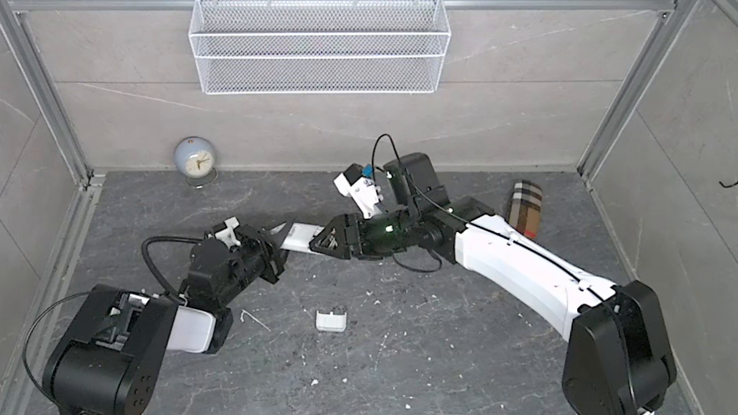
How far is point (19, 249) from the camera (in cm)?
101.9
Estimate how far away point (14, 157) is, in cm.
101.4
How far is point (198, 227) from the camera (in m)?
1.12
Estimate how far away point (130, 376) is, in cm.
50.9
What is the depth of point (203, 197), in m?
1.19
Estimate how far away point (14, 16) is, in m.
0.94
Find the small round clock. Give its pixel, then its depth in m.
(194, 157), 1.161 m
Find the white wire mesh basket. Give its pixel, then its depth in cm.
(241, 51), 90.0 cm
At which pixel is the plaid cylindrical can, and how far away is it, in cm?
(526, 195), 114.2 cm
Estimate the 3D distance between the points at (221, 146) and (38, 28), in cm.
42.0
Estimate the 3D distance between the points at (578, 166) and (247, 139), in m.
0.79
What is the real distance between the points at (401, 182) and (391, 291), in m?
0.36
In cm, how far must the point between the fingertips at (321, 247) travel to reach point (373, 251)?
10.2
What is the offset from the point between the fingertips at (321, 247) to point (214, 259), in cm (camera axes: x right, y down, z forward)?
-15.5, 1.1, -10.5
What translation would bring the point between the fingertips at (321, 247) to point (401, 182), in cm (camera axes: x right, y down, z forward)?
10.8, -9.7, -13.1
